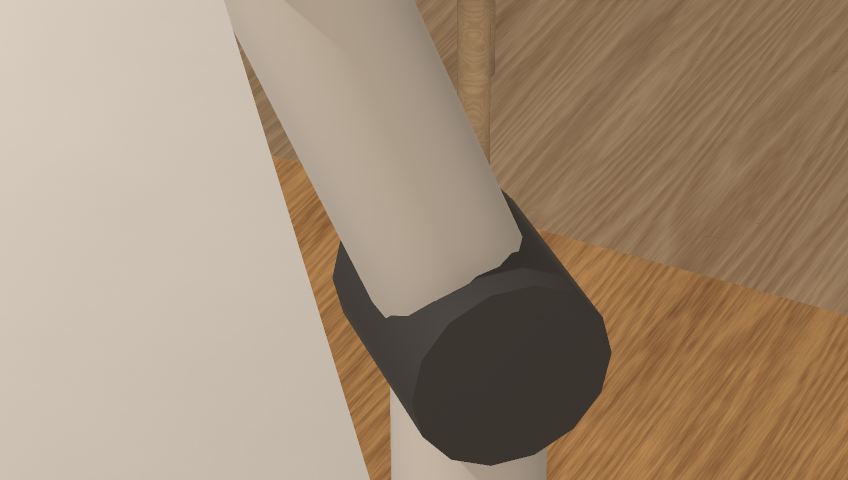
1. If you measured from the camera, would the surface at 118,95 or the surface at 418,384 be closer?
The surface at 118,95.
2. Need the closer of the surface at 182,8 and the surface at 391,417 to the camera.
That would be the surface at 182,8.
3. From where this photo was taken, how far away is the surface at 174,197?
Approximately 65.2 centimeters.
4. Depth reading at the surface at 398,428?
114.7 centimeters from the camera.
